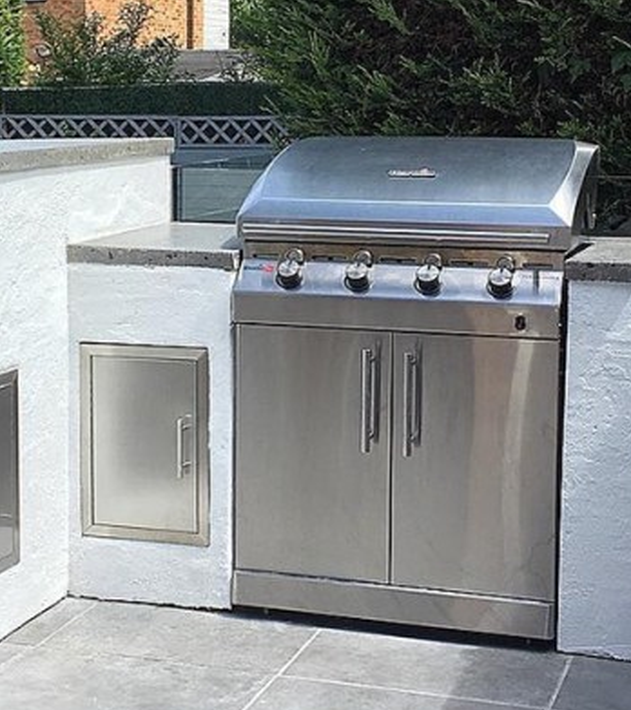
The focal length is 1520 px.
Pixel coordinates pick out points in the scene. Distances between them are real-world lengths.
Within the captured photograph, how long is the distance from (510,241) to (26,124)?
19.8 ft

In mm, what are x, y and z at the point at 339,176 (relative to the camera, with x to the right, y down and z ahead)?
(73, -526, 4449)

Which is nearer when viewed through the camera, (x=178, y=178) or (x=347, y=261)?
(x=347, y=261)

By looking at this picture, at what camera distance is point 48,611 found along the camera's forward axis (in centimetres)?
455

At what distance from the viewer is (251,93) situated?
36.4 feet

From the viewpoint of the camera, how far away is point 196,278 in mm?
4425

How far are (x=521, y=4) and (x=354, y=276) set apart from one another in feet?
5.38

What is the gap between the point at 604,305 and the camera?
13.5ft

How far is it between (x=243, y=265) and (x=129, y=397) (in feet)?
1.74

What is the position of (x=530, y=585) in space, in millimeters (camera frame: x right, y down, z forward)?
(584, 624, 4291)

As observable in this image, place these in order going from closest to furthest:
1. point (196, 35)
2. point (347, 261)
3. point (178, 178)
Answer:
point (347, 261) → point (178, 178) → point (196, 35)

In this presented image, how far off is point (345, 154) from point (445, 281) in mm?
617

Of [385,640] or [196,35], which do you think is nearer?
[385,640]

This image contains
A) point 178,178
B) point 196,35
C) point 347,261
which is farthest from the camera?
point 196,35

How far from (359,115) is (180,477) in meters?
1.83

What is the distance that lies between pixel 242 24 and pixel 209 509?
2.34 meters

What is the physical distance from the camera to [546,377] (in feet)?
13.7

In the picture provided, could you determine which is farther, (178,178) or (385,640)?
(178,178)

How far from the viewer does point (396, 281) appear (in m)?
4.24

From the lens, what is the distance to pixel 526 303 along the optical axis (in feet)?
13.6

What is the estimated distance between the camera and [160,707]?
3836mm

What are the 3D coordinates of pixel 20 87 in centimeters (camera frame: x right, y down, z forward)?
(-239, -216, 1204)

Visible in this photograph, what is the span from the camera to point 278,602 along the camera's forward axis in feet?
14.8
